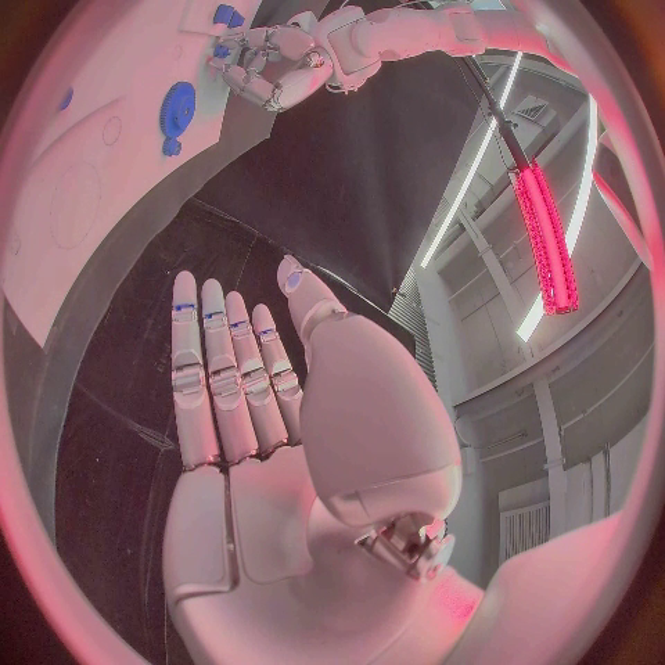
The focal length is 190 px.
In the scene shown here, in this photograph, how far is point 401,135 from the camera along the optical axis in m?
0.691

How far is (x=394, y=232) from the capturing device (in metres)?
0.943

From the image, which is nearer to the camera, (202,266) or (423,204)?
(202,266)

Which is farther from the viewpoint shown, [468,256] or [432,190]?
[468,256]

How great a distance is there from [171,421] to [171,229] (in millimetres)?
706

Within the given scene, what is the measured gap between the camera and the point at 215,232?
780 mm

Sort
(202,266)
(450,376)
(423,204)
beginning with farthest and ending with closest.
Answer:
(450,376), (423,204), (202,266)

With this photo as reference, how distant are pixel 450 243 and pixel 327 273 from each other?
2692mm

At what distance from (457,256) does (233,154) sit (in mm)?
3090

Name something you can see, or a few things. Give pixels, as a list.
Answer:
- blue knob [178, 105]

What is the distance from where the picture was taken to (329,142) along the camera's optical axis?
687 mm

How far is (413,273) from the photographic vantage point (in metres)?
1.992

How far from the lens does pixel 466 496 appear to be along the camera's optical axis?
1.145 metres

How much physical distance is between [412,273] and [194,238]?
204.1cm

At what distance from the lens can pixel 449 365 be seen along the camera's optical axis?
1690 millimetres

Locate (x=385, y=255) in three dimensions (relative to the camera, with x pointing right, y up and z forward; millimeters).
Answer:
(344, 350, 1004)

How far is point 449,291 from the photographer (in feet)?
8.169

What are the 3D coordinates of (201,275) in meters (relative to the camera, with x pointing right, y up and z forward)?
(-0.544, 0.200, 0.699)
